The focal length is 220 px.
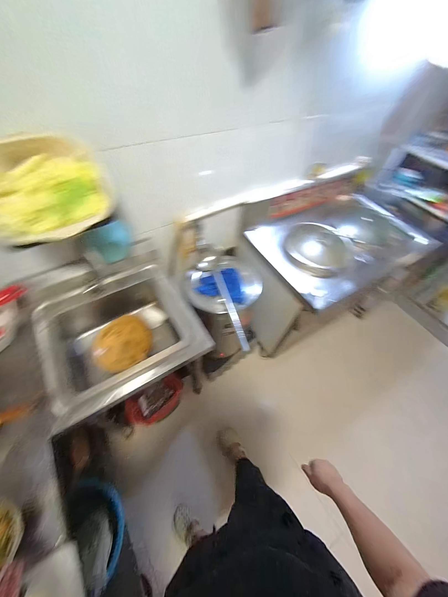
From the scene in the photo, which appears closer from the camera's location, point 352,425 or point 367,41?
point 367,41

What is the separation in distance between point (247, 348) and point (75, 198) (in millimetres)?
648

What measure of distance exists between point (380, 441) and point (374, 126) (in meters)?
2.052

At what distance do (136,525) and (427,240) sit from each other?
6.305 feet

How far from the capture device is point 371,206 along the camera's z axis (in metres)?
1.171

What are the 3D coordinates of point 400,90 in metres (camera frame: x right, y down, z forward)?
(0.887, -1.048, 1.119)

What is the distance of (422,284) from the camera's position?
1.529 meters

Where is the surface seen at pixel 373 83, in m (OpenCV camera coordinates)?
(0.746, -1.072, 1.111)

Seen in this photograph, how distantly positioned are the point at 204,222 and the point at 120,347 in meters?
0.591

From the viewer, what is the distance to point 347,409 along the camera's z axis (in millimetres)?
1755

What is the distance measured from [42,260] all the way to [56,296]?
0.128m

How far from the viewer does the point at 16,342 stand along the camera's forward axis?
70.8 centimetres

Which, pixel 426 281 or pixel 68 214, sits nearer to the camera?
pixel 68 214

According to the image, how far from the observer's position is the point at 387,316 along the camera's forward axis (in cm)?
167.7

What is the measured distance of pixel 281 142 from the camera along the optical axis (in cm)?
88.1

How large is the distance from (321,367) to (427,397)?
2.232 ft

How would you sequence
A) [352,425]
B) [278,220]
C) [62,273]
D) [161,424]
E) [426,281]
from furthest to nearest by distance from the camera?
[352,425]
[426,281]
[161,424]
[278,220]
[62,273]

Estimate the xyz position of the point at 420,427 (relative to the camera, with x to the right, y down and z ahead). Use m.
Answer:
(1.330, 0.874, 1.504)

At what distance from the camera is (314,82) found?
2.566 feet

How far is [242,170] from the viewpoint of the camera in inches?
35.53

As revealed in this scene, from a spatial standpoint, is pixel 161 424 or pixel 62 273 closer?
pixel 62 273

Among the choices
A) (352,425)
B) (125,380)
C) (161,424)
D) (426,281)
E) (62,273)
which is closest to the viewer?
(125,380)

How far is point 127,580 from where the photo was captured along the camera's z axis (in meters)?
0.765
